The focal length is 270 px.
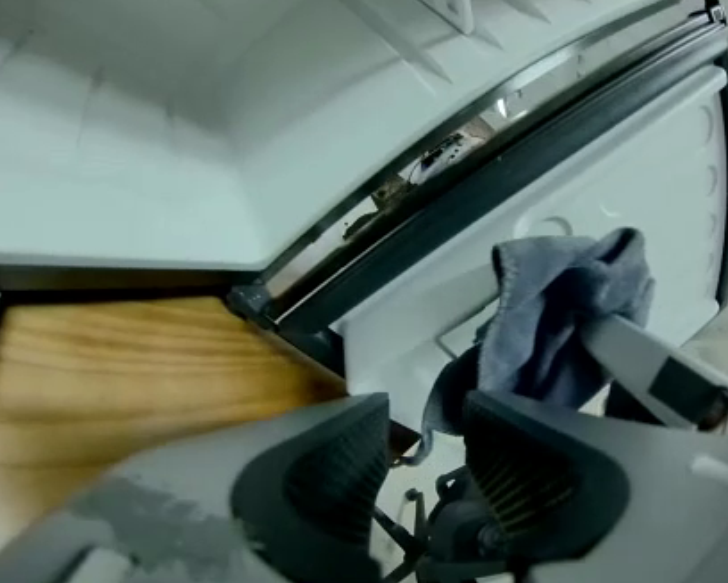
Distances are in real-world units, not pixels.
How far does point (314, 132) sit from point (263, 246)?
0.292 ft

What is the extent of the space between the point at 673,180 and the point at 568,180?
135mm

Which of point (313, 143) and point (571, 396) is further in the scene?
point (313, 143)

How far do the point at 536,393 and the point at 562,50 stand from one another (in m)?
0.212

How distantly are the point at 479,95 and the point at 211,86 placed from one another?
0.825 ft

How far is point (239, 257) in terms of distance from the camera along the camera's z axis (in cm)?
19.0

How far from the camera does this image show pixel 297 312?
197 millimetres

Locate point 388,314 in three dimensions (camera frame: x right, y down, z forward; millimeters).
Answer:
(15, 15, 171)

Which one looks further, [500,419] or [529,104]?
[529,104]

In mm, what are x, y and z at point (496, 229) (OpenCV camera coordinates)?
(75, -35, 138)

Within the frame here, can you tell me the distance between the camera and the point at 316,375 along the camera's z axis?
0.787ft

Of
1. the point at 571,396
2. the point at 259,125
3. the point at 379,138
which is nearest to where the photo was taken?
the point at 571,396

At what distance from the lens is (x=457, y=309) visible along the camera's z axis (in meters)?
0.133

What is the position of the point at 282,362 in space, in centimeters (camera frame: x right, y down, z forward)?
(-6.8, 5.9, 22.5)

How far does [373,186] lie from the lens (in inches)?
6.50

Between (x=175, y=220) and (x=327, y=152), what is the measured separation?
4.19 inches

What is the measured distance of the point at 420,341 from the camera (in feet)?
0.477

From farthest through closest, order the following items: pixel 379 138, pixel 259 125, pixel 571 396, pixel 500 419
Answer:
pixel 259 125 → pixel 379 138 → pixel 571 396 → pixel 500 419

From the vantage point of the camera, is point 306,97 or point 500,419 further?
point 306,97

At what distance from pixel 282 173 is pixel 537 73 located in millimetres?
185

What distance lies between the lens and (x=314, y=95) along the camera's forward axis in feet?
0.531

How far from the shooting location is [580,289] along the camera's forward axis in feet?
0.323

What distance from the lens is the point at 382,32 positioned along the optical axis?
0.448 ft
